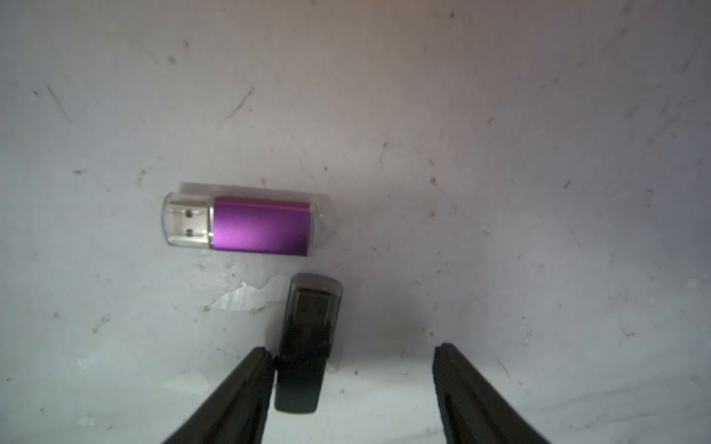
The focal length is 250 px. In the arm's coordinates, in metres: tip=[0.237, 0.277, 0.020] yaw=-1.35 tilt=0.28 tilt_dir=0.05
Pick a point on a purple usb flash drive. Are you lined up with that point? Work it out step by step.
Purple usb flash drive: pixel (261, 224)
Going straight down, the gripper lands at: (352, 345)
Offset right in the image ≈ -0.030 m
Offset up in the image ≈ 0.050 m
Image right, in the arm's axes = (cos(yaw), sin(yaw)) = (cos(-1.35), sin(-1.35)) = (0.219, -0.976)
Image up, in the arm's axes = (-sin(yaw), cos(yaw)) = (0.976, 0.219)
Move = offset right × image right + offset up × image up = -0.030 × (0.219, -0.976) + 0.050 × (0.976, 0.219) = (0.042, 0.040) m
Goal = tip + move = (0.237, 0.277) + (0.042, 0.040) = (0.279, 0.317) m
Distance to move = √(0.042² + 0.040²) = 0.058 m
Lined up (within 0.02 m)? 0.058 ≥ 0.02, so no
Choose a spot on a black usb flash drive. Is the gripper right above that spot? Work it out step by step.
Black usb flash drive: pixel (306, 337)
Going straight down, the gripper lands at: (352, 345)
Offset right in the image ≈ -0.017 m
Offset up in the image ≈ 0.011 m
Image right, in the arm's axes = (cos(yaw), sin(yaw)) = (cos(-1.35), sin(-1.35)) = (0.219, -0.976)
Image up, in the arm's axes = (-sin(yaw), cos(yaw)) = (0.976, 0.219)
Move = offset right × image right + offset up × image up = -0.017 × (0.219, -0.976) + 0.011 × (0.976, 0.219) = (0.007, 0.019) m
Goal = tip + move = (0.237, 0.277) + (0.007, 0.019) = (0.244, 0.296) m
Distance to move = √(0.007² + 0.019²) = 0.02025 m
Lined up (within 0.02 m)? 0.02025 ≥ 0.02, so no
